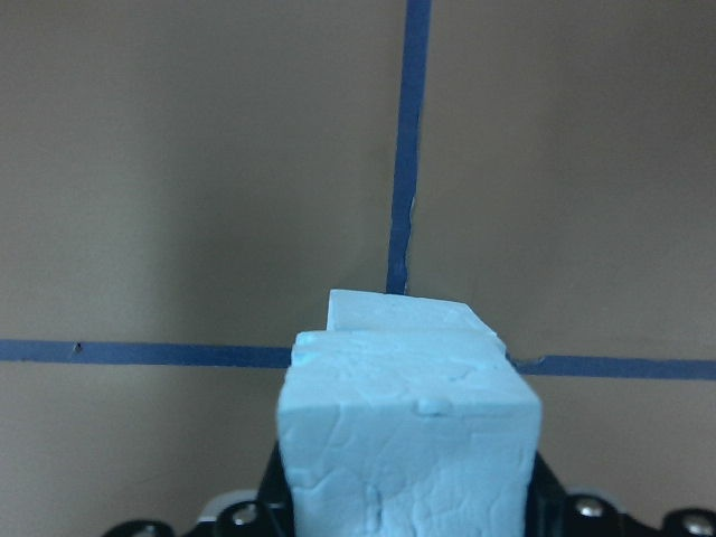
[INFO] Up/down (gripper camera) from the tool axis to the held block at pixel column 408, row 437: Up
